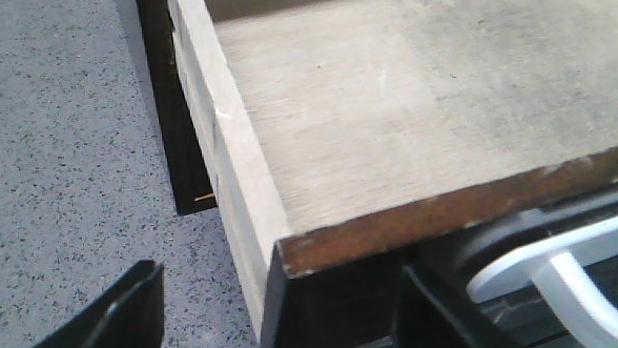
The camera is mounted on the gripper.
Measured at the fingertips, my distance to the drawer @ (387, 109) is six inches.
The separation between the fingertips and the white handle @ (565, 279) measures three inches.
